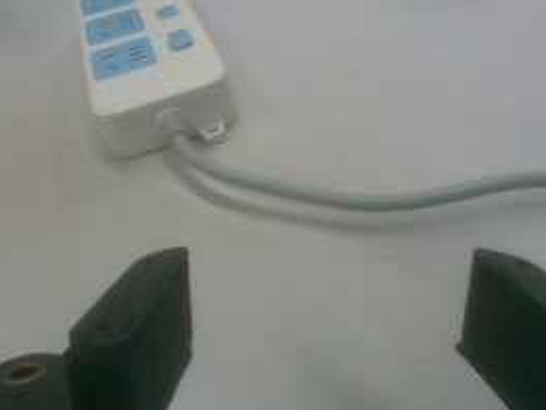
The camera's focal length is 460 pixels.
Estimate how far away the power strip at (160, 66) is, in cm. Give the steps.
True size ≈ 7.1 cm
Opposite edges: (86, 80), (217, 57)
Apparent size = sqrt((217 - 86)^2 + (80 - 57)^2) = 133 px
Distance from the camera = focal length * true size / apparent size = 460 * 7.1 / 133 = 24.6 cm
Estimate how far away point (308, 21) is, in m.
0.310
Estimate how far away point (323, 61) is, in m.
0.278
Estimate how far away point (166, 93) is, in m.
0.224
